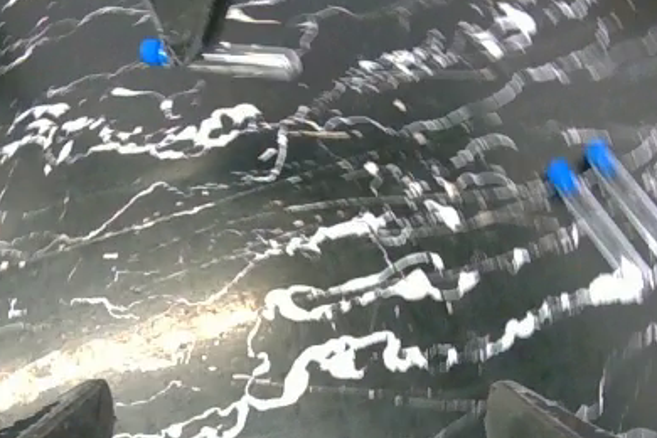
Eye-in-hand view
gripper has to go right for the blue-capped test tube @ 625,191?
yes

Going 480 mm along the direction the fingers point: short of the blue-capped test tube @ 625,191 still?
no

